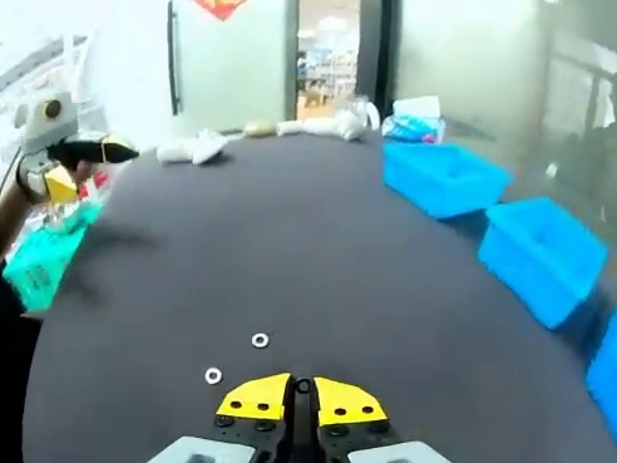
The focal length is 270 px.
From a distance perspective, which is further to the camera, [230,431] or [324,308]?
[324,308]

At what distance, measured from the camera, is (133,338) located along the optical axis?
0.14 m

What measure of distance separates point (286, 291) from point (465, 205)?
0.790 ft

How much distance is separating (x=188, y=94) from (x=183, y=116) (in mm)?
143

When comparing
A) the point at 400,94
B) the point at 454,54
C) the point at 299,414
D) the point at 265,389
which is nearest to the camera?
the point at 265,389

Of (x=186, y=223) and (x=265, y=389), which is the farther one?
(x=186, y=223)

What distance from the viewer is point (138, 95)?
1.27 m

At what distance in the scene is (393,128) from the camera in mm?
564

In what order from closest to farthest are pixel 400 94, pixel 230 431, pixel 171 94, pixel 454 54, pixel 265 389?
1. pixel 230 431
2. pixel 265 389
3. pixel 454 54
4. pixel 400 94
5. pixel 171 94

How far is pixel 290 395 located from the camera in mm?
88

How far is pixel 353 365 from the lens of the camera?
13.8 centimetres

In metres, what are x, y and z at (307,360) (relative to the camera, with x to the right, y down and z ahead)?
(0.000, 0.074, 0.140)

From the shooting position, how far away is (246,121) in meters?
1.57

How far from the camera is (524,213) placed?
223 mm

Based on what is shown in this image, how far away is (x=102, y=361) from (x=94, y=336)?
0.03 m

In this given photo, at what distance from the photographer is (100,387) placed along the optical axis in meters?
0.11

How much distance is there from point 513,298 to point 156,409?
0.914ft

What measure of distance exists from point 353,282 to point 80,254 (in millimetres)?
288

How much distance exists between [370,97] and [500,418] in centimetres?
83.7

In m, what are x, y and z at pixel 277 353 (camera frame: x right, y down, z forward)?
(-0.018, 0.071, 0.144)

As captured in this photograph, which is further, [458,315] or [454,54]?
[454,54]

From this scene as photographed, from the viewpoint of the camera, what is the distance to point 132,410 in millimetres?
100

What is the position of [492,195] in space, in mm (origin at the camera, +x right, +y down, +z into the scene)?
(253, -55, 301)
